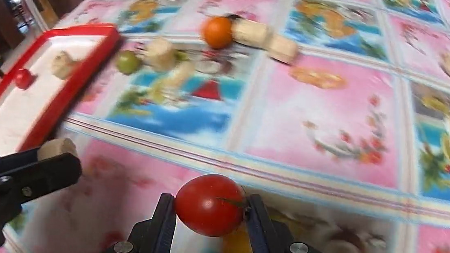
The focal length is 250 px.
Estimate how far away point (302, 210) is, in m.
0.150
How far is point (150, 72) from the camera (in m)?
0.261
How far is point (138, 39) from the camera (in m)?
0.310
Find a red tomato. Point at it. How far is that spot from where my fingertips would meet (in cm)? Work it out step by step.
Where the fingertips would meet: pixel (209, 204), depth ≈ 12.9 cm
Red tomato: pixel (210, 210), depth ≈ 10.6 cm
Forward = object depth - fingertip depth = 10.6 - 12.9 = -2.3 cm
Right of the fingertips ≈ 0.0 cm
Down from the fingertips ≈ -0.4 cm
Straight-line distance = sqrt(forward^2 + right^2 + down^2) = sqrt((-2.3)^2 + 0.0^2 + (-0.4)^2) = 2.3 cm
